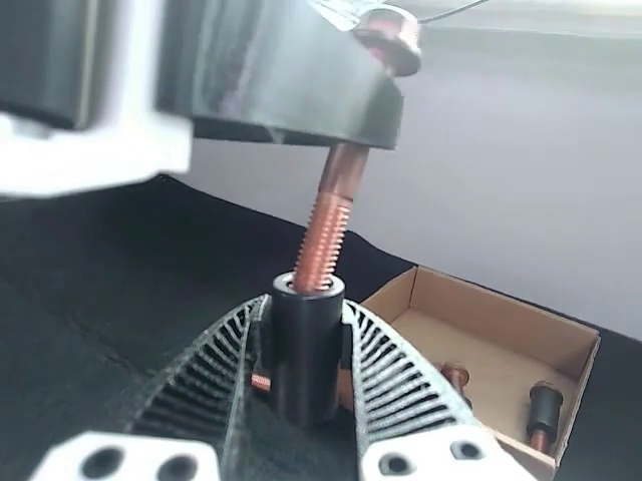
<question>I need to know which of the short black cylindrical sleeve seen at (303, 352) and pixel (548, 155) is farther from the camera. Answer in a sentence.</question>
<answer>Comparing the short black cylindrical sleeve seen at (303, 352) with pixel (548, 155), the object at greater depth is pixel (548, 155).</answer>
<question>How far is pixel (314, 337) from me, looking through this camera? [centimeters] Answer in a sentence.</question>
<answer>The range from the camera to pixel (314, 337) is 11.9 cm.</answer>
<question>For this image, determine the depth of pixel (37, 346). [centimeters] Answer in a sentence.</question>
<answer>From where the picture was taken, pixel (37, 346) is about 33.7 cm away.</answer>
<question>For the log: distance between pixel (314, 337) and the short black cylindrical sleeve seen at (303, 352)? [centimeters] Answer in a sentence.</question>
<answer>From pixel (314, 337) to the short black cylindrical sleeve seen at (303, 352) it is 0.5 cm.</answer>
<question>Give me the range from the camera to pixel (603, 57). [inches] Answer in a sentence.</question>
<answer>The range from the camera to pixel (603, 57) is 14.5 in.</answer>
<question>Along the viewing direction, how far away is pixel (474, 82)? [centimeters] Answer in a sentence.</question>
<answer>Looking through the camera, pixel (474, 82) is about 42.9 cm away.</answer>
